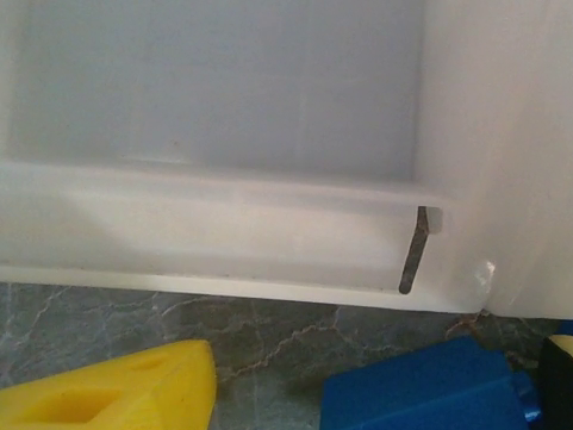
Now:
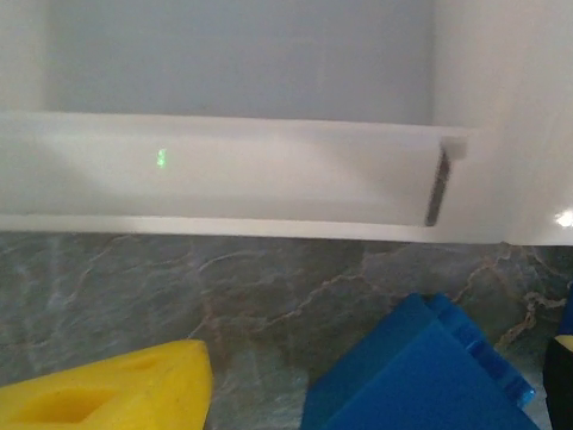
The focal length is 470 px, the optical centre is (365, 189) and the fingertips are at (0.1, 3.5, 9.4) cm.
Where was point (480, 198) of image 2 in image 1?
[455, 267]
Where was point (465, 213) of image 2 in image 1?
[438, 282]
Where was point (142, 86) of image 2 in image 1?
[112, 118]
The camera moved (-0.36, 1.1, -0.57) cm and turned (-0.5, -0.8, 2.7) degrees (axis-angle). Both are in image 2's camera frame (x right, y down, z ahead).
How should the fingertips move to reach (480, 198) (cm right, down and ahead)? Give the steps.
Same point in image 1: (455, 267)
Lens distortion: small
With the camera's turn undone = (455, 267) rotated by (0.5, 0.8, -2.7) degrees = (465, 259)
Parallax in y = 259 - 198 = 61 px
Pixels from centre = 259 - 189 = 70 px
Depth = (focal length * move down - pixels from centre * move ahead) / parallax = (470 * 1.1 - 70 * (-0.57)) / 61 = (517 - (-39.9)) / 61 = 556.9 / 61 = 9.1 cm
Right of the camera = (x - centre x) * depth / focal length = (480 - 365) * 9.1 / 470 = 2.2 cm
Down from the camera = (y - centre y) * depth / focal length = (198 - 189) * 9.1 / 470 = 0.2 cm
Offset = (right, down, depth) - fingertips = (2.2, 0.2, 9.1) - (0.1, 3.5, 9.4) = (2.1, -3.3, -0.3) cm
Between the fingers? no
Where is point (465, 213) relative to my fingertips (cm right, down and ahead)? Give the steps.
Same point in image 1: (438, 282)
Lens distortion: small
With the camera's turn undone = (438, 282) rotated by (0.5, 0.8, -2.7) degrees = (449, 274)
Parallax in y = 274 - 213 = 61 px
Pixels from centre = 274 - 189 = 85 px
Depth = (focal length * move down - pixels from centre * move ahead) / parallax = (470 * 1.1 - 85 * (-0.57)) / 61 = (517 - (-48.45)) / 61 = 565.45 / 61 = 9.3 cm
Right of the camera = (x - centre x) * depth / focal length = (465 - 365) * 9.3 / 470 = 2.0 cm
Down from the camera = (y - centre y) * depth / focal length = (213 - 189) * 9.3 / 470 = 0.5 cm
Offset = (right, down, depth) - fingertips = (2.0, 0.5, 9.3) - (0.1, 3.5, 9.4) = (1.9, -3.0, -0.1) cm
Between the fingers? no
